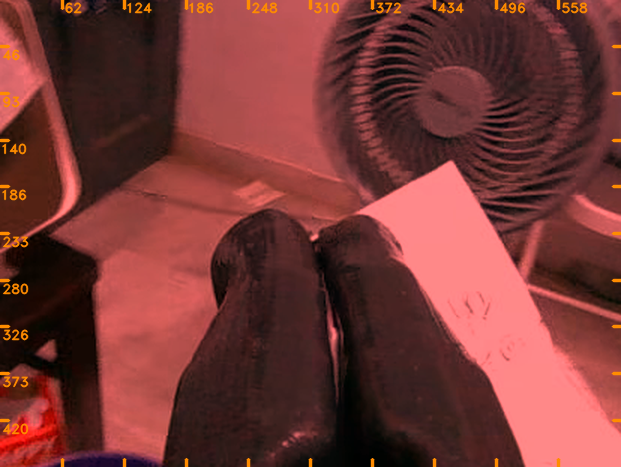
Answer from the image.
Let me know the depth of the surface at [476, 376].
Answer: roughly 65 mm
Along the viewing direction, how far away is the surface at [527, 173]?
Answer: roughly 548 mm
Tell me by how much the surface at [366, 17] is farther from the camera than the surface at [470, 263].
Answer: roughly 429 mm
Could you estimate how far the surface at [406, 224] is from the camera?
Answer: roughly 115 mm
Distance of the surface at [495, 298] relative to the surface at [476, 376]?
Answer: roughly 54 mm
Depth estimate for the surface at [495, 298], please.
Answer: roughly 116 mm
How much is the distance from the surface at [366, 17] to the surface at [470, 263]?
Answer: roughly 473 mm
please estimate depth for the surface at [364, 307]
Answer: roughly 71 mm
